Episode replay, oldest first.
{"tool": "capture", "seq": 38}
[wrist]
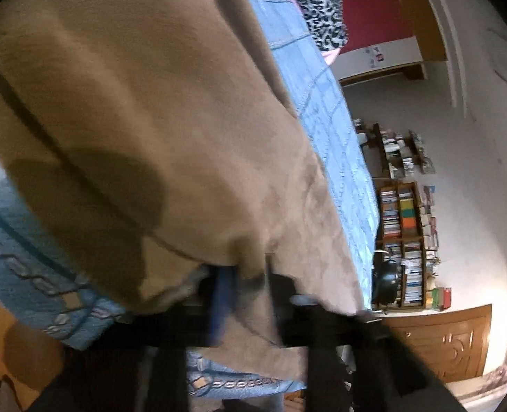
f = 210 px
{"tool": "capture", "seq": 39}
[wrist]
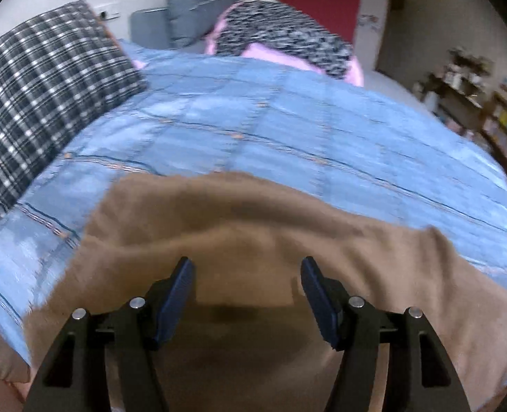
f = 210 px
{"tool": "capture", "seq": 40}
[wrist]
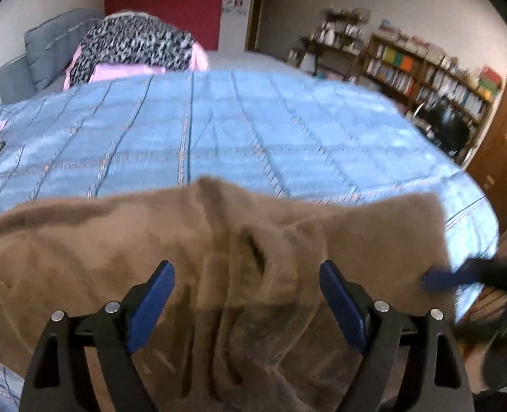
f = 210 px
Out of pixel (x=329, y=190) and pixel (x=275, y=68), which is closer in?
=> Going with pixel (x=329, y=190).
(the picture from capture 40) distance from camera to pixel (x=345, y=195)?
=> Looks like 32.1 cm.
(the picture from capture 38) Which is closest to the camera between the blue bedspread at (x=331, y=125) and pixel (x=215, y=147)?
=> Pixel (x=215, y=147), it seems.
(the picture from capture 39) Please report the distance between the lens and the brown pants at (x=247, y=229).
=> Estimated at 17.0 cm.
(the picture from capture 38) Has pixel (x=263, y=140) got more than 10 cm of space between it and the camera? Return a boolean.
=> true
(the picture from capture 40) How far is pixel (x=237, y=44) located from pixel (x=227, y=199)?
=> About 405.6 cm.
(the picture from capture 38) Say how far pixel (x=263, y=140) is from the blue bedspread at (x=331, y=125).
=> Roughly 49.4 cm in a straight line.
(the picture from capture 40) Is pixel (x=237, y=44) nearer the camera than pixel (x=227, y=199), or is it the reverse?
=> Pixel (x=227, y=199) is nearer the lens.
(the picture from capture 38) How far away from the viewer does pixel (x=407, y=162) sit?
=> That's 270.0 cm.
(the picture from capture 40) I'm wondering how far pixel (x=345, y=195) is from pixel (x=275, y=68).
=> Roughly 195.5 cm in a straight line.
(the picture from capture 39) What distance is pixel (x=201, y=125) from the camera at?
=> Looks like 32.8 cm.
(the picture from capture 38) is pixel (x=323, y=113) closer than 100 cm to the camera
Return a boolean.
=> true
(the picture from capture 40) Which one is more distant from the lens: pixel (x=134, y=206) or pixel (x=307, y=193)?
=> That would be pixel (x=307, y=193).
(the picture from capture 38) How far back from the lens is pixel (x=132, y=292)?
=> Close to 8.8 cm.
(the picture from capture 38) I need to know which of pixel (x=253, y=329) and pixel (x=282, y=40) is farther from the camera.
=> Pixel (x=282, y=40) is farther.
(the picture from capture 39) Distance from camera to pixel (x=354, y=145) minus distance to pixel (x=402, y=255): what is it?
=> By about 18.2 cm.
